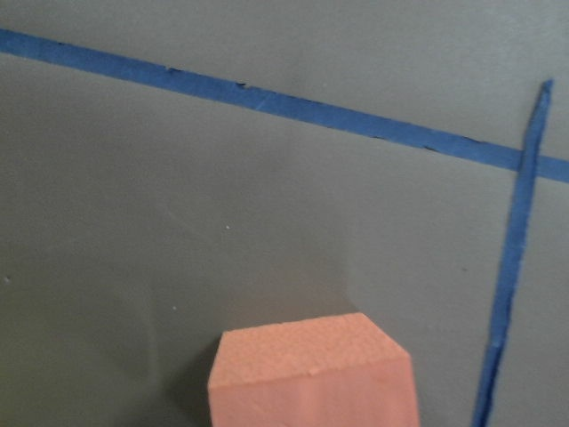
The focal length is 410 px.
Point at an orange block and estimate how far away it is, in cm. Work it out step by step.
Pixel: (332, 371)
Opposite edges: (212, 370), (412, 370)
Size in the image = 412 - 212 = 200 px
Actual size ~ 6.1 cm
Distance = focal length * actual size / size in the image = 410 * 6.1 / 200 = 12.5 cm
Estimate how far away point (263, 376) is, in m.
0.12
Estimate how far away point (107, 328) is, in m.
0.17
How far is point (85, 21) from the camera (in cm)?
17.4
